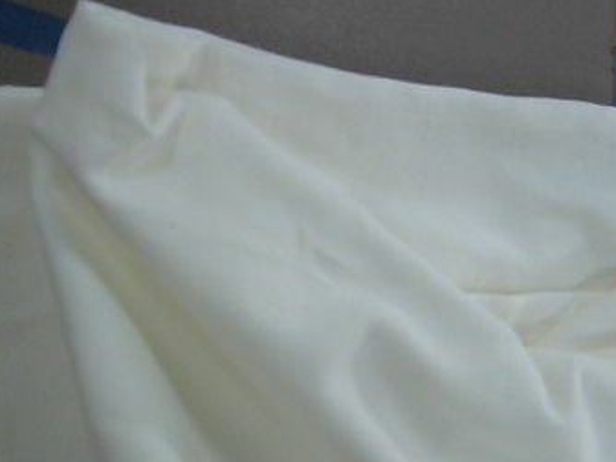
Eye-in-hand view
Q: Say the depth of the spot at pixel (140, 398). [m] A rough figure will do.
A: 0.18 m
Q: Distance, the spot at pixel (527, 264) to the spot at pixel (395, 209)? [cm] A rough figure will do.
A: 5 cm
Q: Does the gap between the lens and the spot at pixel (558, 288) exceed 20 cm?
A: Yes
